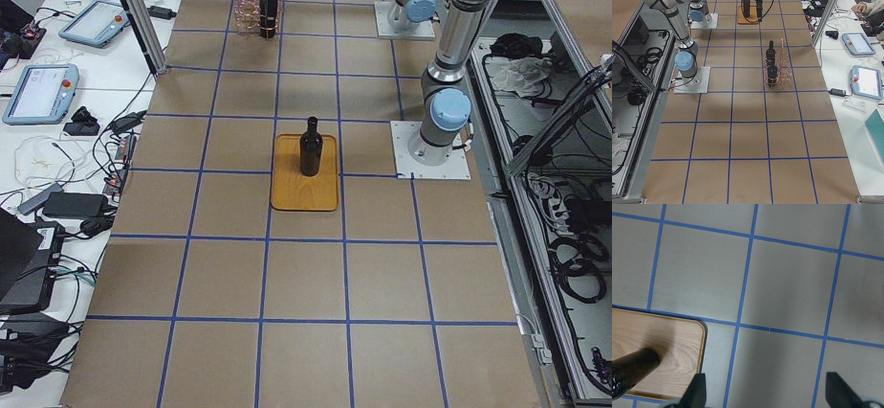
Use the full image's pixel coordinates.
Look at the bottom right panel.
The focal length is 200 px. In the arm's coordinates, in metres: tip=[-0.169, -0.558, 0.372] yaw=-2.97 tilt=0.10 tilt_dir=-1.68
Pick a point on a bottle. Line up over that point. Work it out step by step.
Bottle: pixel (633, 367)
Spot straight below the gripper: (750, 326)
Gap right in the image ≈ -0.250 m
Gap up in the image ≈ -0.073 m
Image right, in the arm's axes = (cos(yaw), sin(yaw)) = (cos(-2.97), sin(-2.97)) = (-0.985, -0.171)
Image up, in the arm's axes = (-sin(yaw), cos(yaw)) = (0.171, -0.985)
Move = gap right × image right + gap up × image up = -0.250 × (-0.985, -0.171) + (-0.073) × (0.171, -0.985) = (0.234, 0.115) m
Target = tip + move = (-0.169, -0.558) + (0.234, 0.115) = (0.065, -0.443) m
Length of the move = √(0.234² + 0.115²) = 0.261 m
Lined up to begin with (within 0.02 m)? 0.261 ≥ 0.02, so no
